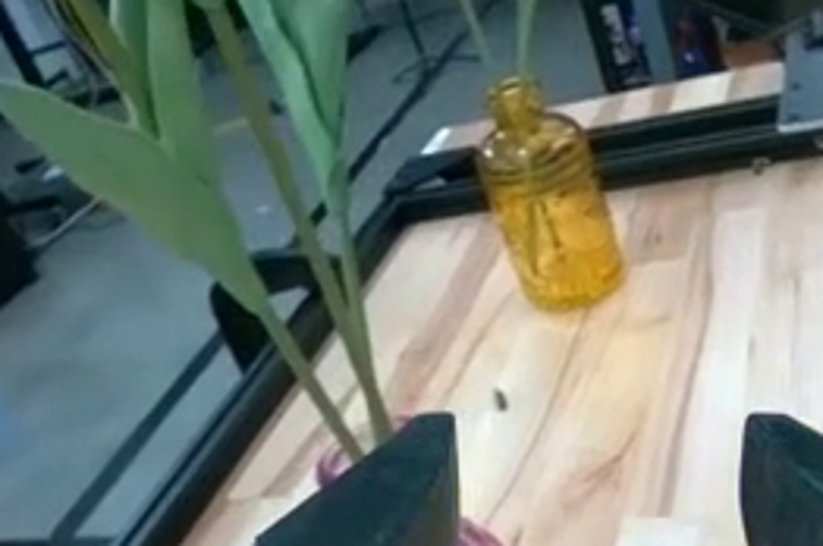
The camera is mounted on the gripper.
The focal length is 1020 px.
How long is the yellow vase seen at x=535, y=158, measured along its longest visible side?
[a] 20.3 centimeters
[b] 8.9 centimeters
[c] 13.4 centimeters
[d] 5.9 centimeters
[c] 13.4 centimeters
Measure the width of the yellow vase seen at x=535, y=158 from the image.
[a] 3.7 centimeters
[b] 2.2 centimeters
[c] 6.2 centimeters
[c] 6.2 centimeters
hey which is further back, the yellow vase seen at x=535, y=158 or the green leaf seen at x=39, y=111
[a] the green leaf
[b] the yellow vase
[b] the yellow vase
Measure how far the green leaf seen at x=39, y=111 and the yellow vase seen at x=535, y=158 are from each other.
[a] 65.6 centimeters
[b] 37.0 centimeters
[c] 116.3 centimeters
[b] 37.0 centimeters
